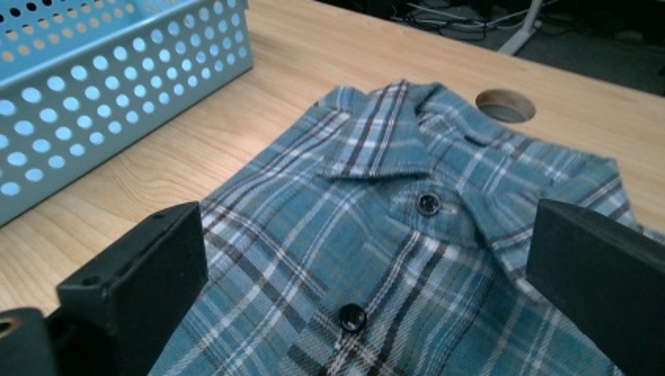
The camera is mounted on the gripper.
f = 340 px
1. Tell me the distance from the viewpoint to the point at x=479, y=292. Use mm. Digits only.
148
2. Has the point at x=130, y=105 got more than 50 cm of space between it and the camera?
No
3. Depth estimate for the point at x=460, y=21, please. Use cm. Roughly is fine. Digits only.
180
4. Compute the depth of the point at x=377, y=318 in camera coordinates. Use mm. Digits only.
133
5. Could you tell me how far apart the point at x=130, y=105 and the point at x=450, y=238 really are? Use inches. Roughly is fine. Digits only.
10
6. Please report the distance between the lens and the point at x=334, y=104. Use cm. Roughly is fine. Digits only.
26
